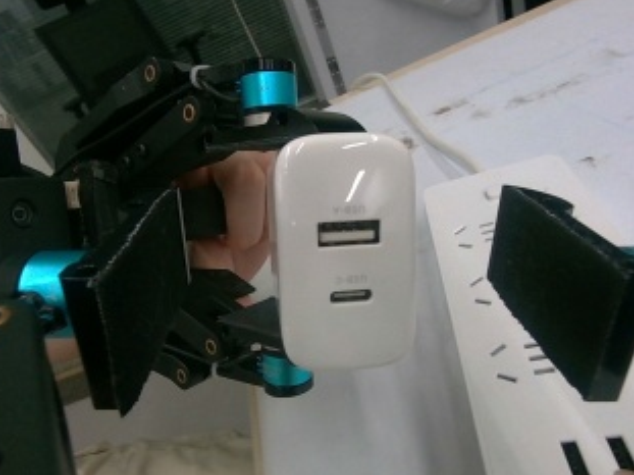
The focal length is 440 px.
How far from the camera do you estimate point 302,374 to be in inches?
5.56

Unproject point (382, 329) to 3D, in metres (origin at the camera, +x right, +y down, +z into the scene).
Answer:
(0.014, 0.020, 0.095)

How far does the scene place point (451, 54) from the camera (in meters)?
0.562

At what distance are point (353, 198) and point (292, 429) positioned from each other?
176mm

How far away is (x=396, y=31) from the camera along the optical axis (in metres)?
1.780

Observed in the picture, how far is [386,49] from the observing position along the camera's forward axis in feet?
5.969

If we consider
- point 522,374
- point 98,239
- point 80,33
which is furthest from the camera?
point 80,33

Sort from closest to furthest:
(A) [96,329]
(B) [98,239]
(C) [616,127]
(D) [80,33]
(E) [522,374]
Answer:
(A) [96,329] → (B) [98,239] → (E) [522,374] → (C) [616,127] → (D) [80,33]

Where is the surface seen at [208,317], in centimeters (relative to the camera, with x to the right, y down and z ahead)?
(-3.6, 2.7, 14.8)

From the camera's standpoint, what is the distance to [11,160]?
0.143 meters

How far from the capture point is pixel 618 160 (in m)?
0.299

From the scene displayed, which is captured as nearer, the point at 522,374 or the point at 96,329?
the point at 96,329

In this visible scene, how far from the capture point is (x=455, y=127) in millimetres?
413

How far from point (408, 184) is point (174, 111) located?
0.264ft

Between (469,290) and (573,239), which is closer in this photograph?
(573,239)

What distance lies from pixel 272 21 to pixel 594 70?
1607 millimetres

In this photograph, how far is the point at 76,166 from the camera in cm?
15.6

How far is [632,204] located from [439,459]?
0.190m

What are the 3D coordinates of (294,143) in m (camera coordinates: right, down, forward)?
(-0.005, -0.019, 0.090)

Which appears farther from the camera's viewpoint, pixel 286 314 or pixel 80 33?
pixel 80 33

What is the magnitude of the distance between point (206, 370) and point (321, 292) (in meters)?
0.078

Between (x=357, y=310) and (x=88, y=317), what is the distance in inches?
2.02

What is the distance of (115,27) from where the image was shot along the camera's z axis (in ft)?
4.780
